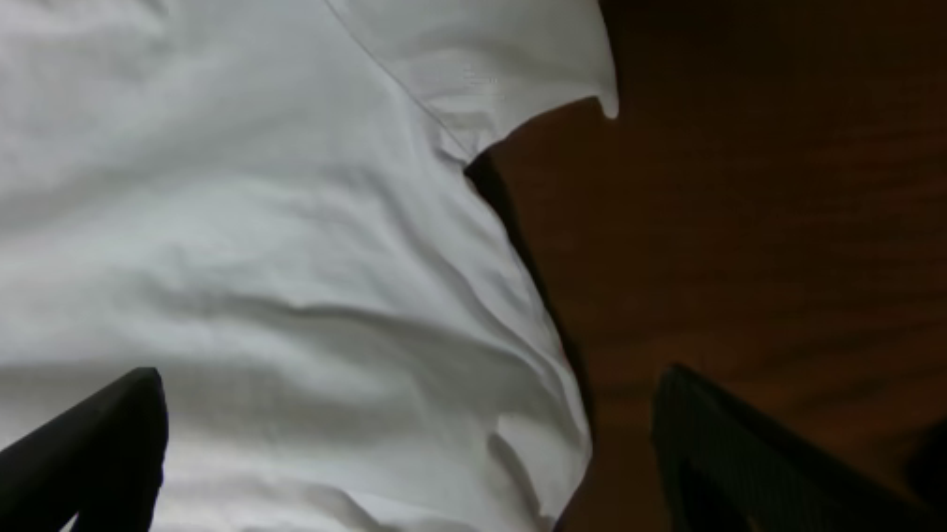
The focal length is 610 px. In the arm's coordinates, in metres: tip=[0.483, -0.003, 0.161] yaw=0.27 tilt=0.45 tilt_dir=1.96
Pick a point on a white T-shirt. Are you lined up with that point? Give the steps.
White T-shirt: pixel (165, 214)
Where the gripper would land: (428, 282)
Error right in the image ≈ -0.117 m
Error up in the image ≈ 0.028 m
Image right, in the arm's axes = (cos(yaw), sin(yaw)) = (cos(0.27), sin(0.27)) = (0.964, 0.267)
Image up, in the arm's axes = (-sin(yaw), cos(yaw)) = (-0.267, 0.964)
Move = error right · image right + error up · image up = -0.117 · (0.964, 0.267) + 0.028 · (-0.267, 0.964) = (-0.120, -0.004) m
Goal = tip + move = (0.483, -0.003) + (-0.120, -0.004) = (0.363, -0.007) m
Distance to move = √((-0.120)² + (-0.004)²) = 0.120 m
Lined up (within 0.02 m)? 0.120 ≥ 0.02, so no
